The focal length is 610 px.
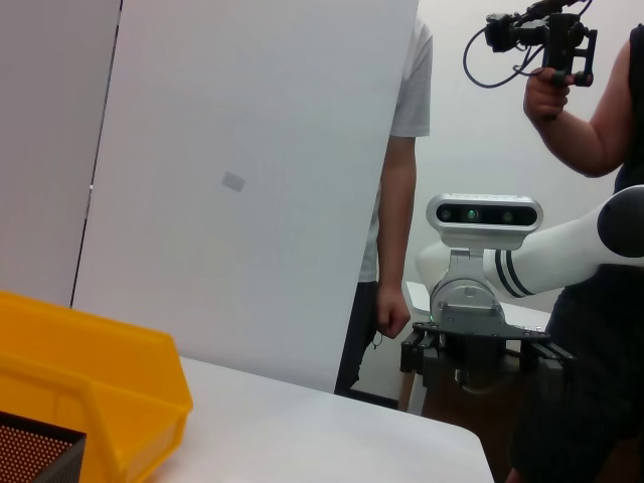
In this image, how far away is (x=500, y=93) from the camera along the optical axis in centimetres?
248.3

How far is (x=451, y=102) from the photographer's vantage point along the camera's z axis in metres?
2.491

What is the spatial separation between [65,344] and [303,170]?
1.284 feet

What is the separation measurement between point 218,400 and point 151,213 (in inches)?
11.04

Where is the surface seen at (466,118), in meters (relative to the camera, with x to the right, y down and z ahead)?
(0.612, -0.512, 2.497)

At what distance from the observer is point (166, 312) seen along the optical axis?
863 millimetres

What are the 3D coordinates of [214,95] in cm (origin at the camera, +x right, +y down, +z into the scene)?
(-13.5, -20.0, 82.5)

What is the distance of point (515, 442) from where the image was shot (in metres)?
1.252

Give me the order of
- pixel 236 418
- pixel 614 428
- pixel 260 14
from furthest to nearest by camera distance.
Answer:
pixel 614 428 > pixel 260 14 > pixel 236 418

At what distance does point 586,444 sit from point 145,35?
3.359ft

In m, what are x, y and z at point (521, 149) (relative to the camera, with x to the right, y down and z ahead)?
(0.839, -0.386, 2.509)

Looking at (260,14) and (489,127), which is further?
(489,127)

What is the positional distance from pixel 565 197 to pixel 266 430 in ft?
7.146

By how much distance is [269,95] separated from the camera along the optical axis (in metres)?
0.824

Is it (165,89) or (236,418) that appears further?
(165,89)

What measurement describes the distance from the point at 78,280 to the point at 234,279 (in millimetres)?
216

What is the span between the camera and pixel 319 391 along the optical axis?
0.825 metres

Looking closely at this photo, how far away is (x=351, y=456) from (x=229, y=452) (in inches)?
5.23

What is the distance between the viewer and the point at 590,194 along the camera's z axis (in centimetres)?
253.0

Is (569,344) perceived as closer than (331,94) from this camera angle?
No

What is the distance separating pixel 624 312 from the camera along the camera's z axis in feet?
3.572

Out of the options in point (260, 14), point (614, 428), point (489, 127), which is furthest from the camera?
point (489, 127)

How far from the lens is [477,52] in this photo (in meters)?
2.461
